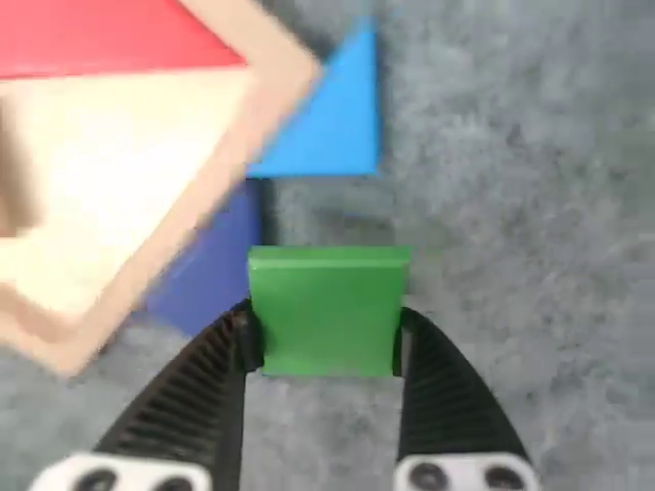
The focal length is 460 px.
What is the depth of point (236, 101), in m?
0.109
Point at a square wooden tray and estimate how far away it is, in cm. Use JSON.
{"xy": [209, 201], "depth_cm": 11.4}
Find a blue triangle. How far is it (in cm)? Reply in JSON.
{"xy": [333, 114], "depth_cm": 10.6}
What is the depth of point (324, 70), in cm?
10.2
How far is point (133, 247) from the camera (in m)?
0.126
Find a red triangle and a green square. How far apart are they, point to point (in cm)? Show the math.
Red triangle: at (114, 37), depth ≈ 9.7 cm
Green square: at (325, 311), depth ≈ 11.4 cm
Offset across the image ≈ 7.4 cm
Depth offset = 11.4 − 9.7 = 1.7 cm
Straight-line distance = √(offset across the image² + depth offset²) = √(7.4² + 1.7²) = 7.6 cm
